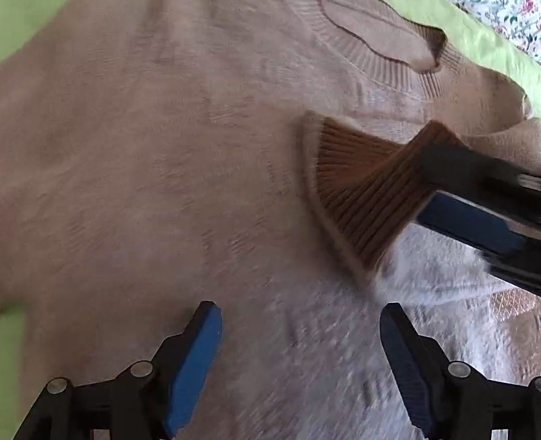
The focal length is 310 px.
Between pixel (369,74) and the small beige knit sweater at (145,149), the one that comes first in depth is the small beige knit sweater at (145,149).
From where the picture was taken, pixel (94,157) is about 13 cm away.
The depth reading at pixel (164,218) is 13 cm.
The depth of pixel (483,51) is 28 cm.
